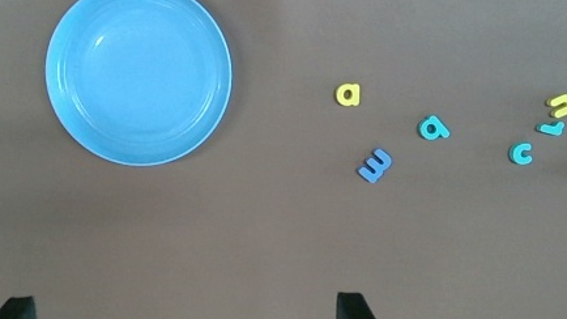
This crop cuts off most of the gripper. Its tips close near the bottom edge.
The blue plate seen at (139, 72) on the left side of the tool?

Yep.

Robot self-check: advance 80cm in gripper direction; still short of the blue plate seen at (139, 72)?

Nope.

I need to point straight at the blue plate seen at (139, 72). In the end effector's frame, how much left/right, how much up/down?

8.0cm to the left / 7.2cm up.

